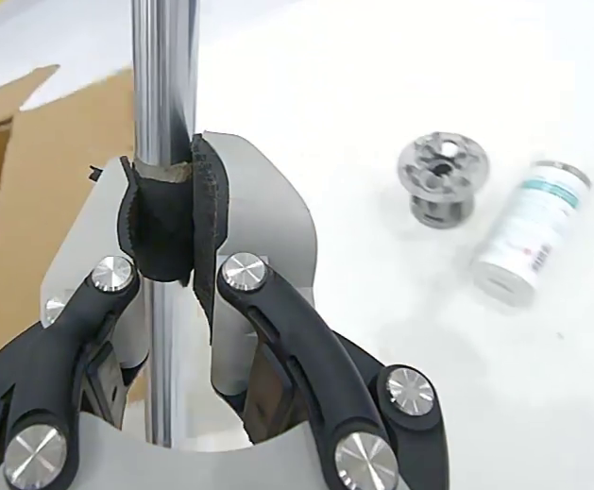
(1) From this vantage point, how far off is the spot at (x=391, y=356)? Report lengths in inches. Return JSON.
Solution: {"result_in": 13.2}
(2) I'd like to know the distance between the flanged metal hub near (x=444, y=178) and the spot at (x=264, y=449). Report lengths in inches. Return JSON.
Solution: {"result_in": 10.9}
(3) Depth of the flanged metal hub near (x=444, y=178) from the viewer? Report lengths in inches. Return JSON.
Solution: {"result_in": 12.5}
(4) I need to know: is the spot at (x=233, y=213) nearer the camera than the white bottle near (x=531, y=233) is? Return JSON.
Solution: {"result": true}
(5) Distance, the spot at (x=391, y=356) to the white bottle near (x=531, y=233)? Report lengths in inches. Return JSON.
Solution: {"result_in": 4.7}
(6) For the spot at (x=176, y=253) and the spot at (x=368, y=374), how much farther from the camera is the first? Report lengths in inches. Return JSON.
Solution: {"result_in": 1.5}
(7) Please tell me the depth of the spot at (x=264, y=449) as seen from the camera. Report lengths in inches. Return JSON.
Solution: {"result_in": 2.7}
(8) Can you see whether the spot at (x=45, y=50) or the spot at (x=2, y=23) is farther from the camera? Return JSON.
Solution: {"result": "spot at (x=2, y=23)"}
